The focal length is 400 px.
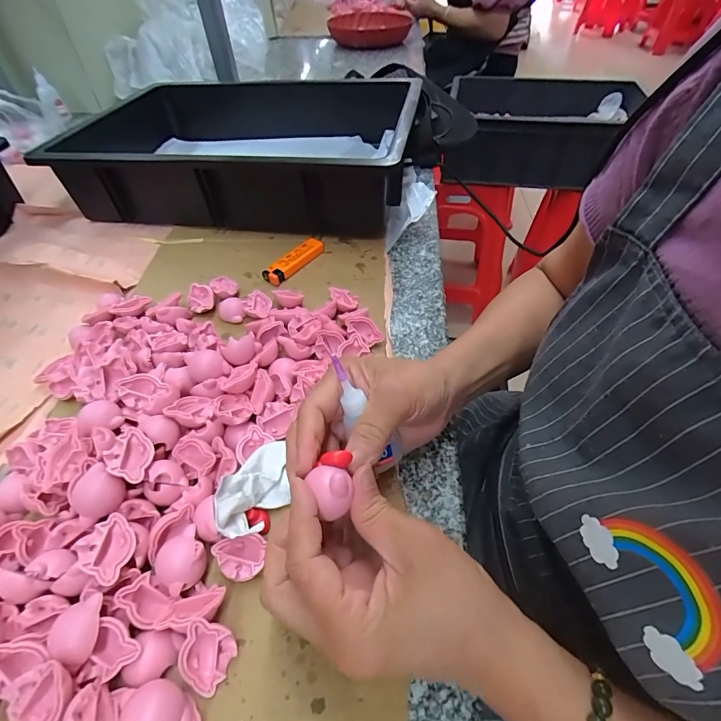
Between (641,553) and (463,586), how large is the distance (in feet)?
0.254

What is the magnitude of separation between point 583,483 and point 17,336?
50.9cm

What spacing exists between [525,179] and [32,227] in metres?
1.154

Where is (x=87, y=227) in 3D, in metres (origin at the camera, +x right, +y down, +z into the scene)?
(-0.366, -0.179, 0.539)

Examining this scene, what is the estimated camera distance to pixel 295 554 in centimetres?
18.8

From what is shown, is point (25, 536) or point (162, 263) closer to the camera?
point (25, 536)

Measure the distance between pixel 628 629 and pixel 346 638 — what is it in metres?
0.122

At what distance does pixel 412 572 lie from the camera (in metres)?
0.185

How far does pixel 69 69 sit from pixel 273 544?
105.4cm

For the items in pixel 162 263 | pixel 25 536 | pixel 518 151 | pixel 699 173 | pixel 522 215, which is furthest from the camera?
pixel 522 215

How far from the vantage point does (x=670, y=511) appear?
0.167m

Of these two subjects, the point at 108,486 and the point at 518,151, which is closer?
the point at 108,486

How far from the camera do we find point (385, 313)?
415mm

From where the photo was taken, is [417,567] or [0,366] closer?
[417,567]

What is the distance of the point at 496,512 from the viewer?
1.133ft

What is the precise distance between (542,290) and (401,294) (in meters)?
0.143

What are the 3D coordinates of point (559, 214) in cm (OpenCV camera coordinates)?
(61.5, -45.4, 124.6)

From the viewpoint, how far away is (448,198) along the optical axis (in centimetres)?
122.1

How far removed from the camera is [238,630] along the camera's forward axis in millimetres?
233

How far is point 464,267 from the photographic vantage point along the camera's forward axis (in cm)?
178.5

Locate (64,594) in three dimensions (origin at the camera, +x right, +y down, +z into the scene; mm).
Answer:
(-172, 136, 234)

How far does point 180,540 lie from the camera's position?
0.244m

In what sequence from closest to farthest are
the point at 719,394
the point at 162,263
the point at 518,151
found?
the point at 719,394, the point at 162,263, the point at 518,151
